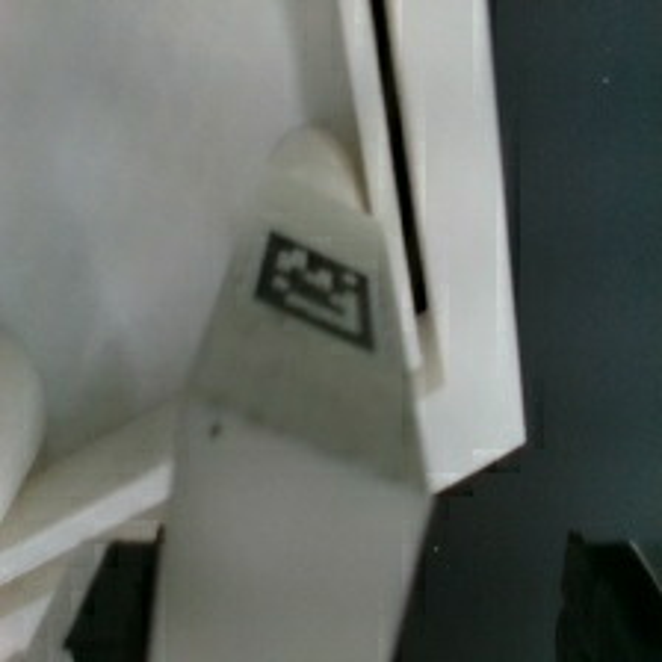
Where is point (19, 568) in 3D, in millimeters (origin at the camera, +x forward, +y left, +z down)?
(149, 101, 44)

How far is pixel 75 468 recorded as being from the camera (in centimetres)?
16.0

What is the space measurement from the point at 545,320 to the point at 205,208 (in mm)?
113

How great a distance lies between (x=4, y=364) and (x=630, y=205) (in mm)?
203

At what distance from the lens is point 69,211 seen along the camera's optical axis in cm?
14.6

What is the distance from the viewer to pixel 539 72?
0.137 meters

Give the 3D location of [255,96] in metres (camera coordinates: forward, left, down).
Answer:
(0.138, 0.024, -0.038)

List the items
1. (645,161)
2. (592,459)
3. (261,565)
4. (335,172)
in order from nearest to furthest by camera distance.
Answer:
(261,565) < (335,172) < (645,161) < (592,459)

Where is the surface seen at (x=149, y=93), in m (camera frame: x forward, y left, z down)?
(0.137, 0.055, -0.038)

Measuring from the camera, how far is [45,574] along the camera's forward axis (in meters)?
0.149

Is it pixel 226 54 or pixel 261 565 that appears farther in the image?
pixel 226 54

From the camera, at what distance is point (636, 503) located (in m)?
0.176

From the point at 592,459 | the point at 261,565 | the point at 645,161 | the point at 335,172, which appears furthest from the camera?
the point at 592,459

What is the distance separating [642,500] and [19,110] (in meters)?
0.225

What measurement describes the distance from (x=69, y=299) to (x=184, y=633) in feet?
0.368

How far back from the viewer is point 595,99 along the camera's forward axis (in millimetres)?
139

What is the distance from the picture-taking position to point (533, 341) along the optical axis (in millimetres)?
159

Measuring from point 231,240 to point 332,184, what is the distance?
1.80 inches

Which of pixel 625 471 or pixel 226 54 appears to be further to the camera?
pixel 625 471

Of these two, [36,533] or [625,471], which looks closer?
[36,533]

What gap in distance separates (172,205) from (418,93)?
7.9 cm

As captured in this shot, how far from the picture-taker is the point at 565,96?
0.139 metres

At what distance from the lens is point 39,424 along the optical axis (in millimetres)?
162
